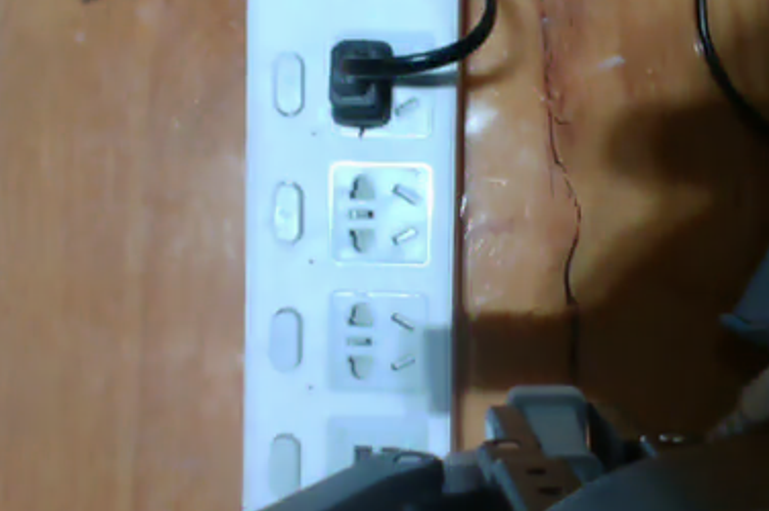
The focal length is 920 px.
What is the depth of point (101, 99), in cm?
34.0
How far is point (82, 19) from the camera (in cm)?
34.0
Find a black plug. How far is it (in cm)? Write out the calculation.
Pixel: (358, 95)
Endpoints: (330, 84), (391, 84)
Apparent size = 391 − 330 = 61 px
Actual size ≈ 2.0 cm
Distance = focal length × actual size ÷ apparent size = 920 × 2.0 ÷ 61 = 30.2 cm
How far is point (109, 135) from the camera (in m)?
0.34
